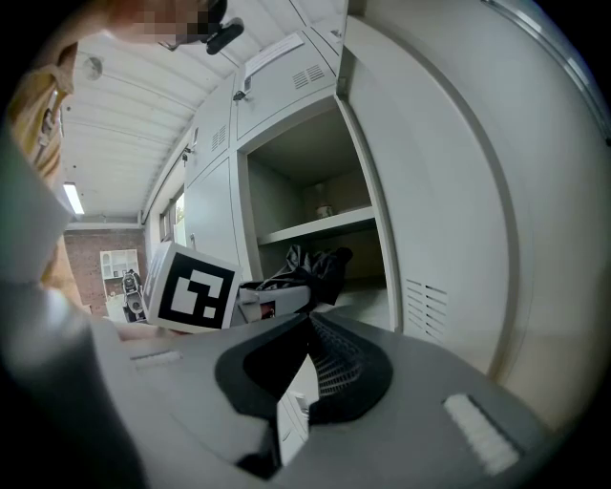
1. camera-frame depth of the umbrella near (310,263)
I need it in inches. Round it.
10 inches
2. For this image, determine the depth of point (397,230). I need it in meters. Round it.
0.16 meters
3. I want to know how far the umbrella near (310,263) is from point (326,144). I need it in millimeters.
302 millimeters
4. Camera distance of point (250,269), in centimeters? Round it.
27 centimeters
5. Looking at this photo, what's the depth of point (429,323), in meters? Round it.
0.11 meters
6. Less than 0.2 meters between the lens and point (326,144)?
nope
